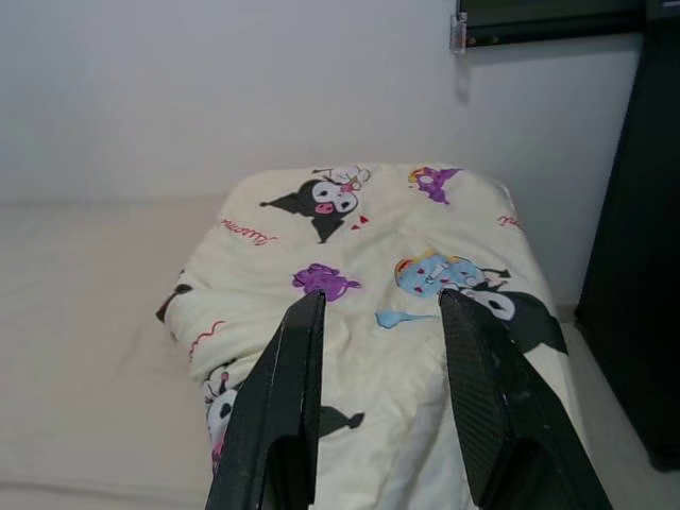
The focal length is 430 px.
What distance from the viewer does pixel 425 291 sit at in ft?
2.211

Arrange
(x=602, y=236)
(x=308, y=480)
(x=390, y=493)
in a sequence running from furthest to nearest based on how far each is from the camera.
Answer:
1. (x=602, y=236)
2. (x=390, y=493)
3. (x=308, y=480)

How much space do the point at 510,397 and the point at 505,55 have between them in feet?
3.387

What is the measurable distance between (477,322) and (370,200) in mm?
847

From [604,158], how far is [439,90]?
429 millimetres

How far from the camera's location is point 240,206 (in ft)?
3.121

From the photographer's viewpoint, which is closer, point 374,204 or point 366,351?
point 366,351

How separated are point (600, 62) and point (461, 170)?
0.376 m

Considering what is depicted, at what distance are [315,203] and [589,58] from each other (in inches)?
26.43

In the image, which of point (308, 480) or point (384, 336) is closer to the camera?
point (308, 480)

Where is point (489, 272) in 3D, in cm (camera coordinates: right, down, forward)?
(24.4, 3.8, 70.4)

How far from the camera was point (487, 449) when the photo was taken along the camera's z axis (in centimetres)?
7.5

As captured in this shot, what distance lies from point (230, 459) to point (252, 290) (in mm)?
657

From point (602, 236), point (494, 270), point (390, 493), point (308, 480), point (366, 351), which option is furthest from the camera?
point (602, 236)

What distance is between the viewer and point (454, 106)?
1000mm

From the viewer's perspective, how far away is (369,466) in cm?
38.1

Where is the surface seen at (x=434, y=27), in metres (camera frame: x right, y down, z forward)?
(0.203, -0.479, 0.926)

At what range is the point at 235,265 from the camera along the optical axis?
2.564 ft

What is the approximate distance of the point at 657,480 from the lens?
35.31 inches

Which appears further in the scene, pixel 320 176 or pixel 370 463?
pixel 320 176

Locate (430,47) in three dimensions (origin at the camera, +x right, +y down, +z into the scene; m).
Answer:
(0.200, -0.444, 0.945)

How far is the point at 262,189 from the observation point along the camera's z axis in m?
0.990

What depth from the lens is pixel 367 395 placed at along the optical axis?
1.433 feet
